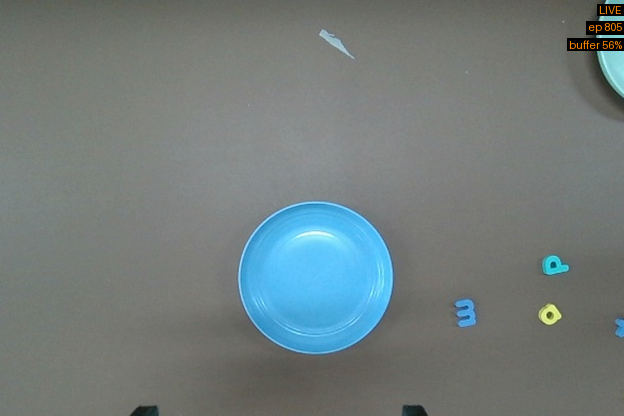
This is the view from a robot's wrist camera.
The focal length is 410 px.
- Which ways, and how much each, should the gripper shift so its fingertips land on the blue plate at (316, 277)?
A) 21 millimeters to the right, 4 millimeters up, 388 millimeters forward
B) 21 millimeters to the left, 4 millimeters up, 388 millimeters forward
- A
